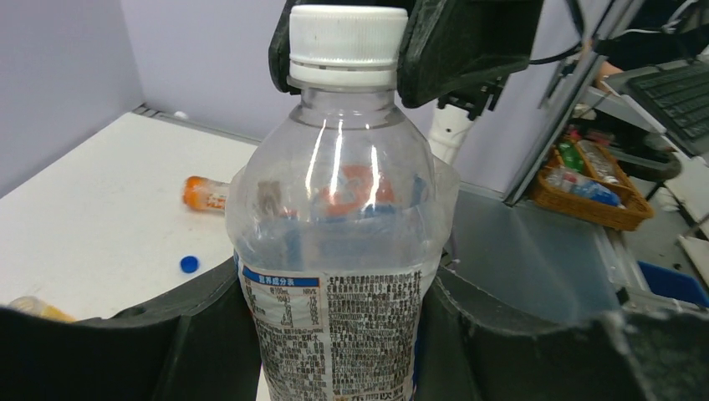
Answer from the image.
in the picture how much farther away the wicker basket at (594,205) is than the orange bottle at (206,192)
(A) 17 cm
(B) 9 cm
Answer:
(A) 17 cm
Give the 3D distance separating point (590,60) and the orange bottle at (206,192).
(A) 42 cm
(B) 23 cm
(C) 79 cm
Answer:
(C) 79 cm
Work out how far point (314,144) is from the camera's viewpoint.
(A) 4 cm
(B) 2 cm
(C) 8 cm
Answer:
(C) 8 cm
